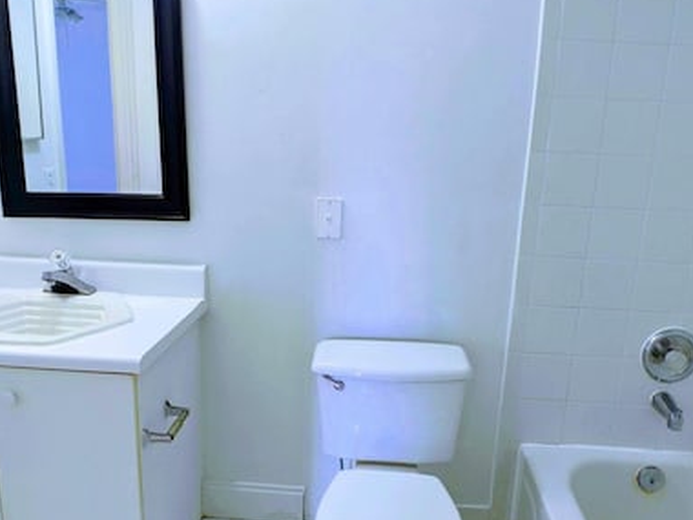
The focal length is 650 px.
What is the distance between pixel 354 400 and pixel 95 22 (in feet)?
4.17

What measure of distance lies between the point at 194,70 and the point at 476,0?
79 cm

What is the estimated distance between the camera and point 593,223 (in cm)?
183

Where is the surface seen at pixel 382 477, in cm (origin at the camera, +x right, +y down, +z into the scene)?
(9, 56, 166)

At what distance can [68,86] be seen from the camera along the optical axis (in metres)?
1.85

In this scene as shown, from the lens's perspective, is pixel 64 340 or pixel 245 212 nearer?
pixel 64 340

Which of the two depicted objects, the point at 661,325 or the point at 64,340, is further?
the point at 661,325

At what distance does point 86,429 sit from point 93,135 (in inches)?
33.6

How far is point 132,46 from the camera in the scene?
1817 mm

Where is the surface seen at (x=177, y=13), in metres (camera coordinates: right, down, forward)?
(-0.46, -0.67, 1.79)

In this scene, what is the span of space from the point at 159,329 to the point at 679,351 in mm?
1453

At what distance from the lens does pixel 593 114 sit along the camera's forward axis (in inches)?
70.1

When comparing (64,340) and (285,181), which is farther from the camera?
(285,181)

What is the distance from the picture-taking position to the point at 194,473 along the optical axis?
6.57 ft

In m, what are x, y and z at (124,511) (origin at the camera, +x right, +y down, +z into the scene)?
(-0.55, 0.63, 1.57)

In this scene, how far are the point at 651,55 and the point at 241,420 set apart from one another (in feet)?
5.15

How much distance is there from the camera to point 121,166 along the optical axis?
1.89m

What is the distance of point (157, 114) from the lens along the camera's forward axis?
185 centimetres

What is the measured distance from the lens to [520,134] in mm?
1822

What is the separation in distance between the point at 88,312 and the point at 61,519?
56 centimetres

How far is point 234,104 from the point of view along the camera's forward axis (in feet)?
6.08
